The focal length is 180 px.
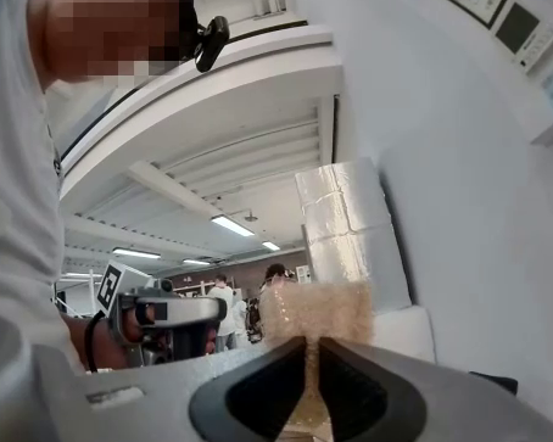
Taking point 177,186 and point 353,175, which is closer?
point 353,175

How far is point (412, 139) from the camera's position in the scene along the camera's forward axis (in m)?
0.469

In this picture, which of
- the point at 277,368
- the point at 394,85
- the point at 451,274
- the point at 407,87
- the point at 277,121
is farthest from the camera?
the point at 277,121

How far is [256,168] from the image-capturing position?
8.029ft

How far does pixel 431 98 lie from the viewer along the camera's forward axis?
32.7cm

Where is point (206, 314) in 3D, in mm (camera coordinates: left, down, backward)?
(76, 95, -177)

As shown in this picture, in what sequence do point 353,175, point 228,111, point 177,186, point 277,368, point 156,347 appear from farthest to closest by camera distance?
point 177,186 → point 228,111 → point 353,175 → point 156,347 → point 277,368

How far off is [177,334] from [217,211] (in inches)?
130.86

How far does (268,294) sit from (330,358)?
0.181 ft

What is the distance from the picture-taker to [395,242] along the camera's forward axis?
2.081ft

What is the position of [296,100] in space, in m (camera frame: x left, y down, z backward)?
(-0.112, -0.858, -1.208)

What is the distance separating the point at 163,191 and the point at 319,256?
2205 millimetres

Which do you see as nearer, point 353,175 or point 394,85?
point 394,85

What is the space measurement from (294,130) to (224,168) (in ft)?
3.244

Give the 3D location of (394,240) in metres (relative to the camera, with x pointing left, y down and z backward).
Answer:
(-0.468, 0.071, -0.639)

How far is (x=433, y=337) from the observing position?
424mm

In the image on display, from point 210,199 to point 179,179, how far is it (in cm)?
70.3

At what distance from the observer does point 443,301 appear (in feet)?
1.266

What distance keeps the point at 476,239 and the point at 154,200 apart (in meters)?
3.372

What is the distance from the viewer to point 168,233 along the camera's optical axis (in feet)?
13.393

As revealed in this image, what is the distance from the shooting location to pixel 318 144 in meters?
2.102

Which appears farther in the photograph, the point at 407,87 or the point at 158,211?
the point at 158,211

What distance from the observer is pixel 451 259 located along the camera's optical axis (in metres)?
0.358
